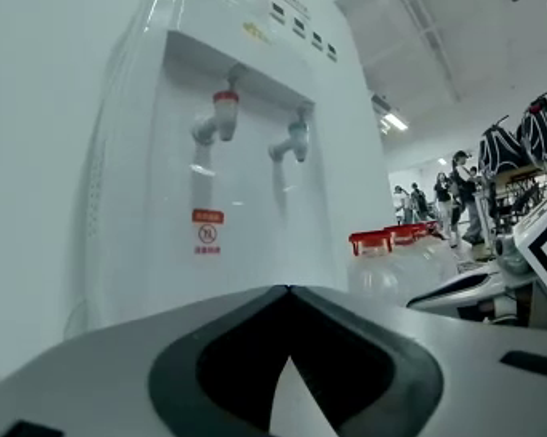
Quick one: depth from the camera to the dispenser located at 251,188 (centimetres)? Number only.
28.6
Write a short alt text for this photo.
Low view past a gripper of a white water dispenser in a busy, bright room.
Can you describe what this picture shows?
A gripper's camera looks up at a white water dispenser with two taps, with red-capped clear containers beside it and several people standing in the background of a bright room.
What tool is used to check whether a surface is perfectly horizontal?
A spirit level
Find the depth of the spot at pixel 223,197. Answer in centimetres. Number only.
25.8
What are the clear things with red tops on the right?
They look like clear plastic bottles or jars with red lids.
